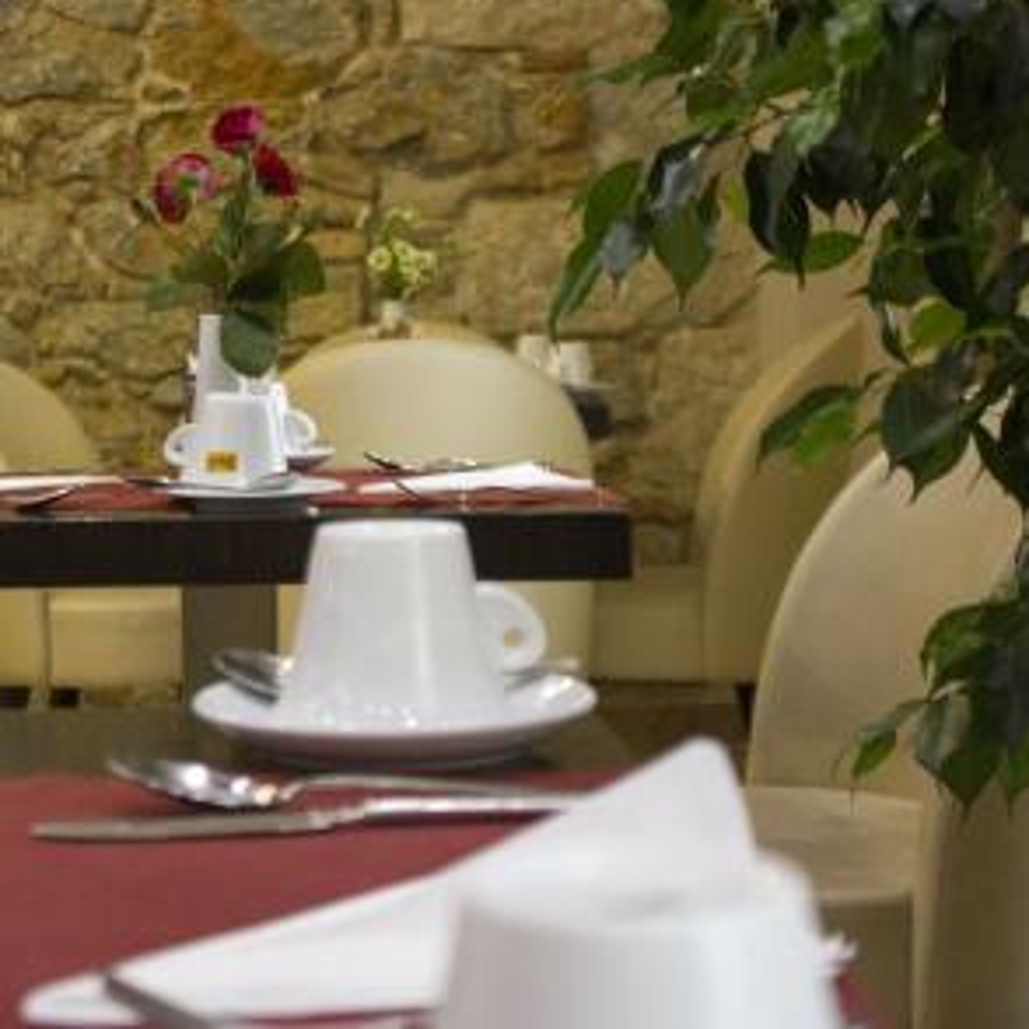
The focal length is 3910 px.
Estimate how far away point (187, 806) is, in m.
1.420
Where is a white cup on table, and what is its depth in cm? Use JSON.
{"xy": [638, 946], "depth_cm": 95.0}
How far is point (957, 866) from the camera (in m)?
2.021
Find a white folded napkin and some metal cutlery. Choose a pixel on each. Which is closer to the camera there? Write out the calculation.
White folded napkin: pixel (425, 911), depth ~ 121.4 cm
Metal cutlery: pixel (299, 820), depth ~ 137.5 cm
Comparison: 121.4 < 137.5
Answer: white folded napkin
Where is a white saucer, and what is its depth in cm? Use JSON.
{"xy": [400, 743], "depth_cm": 146.1}
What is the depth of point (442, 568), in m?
1.462
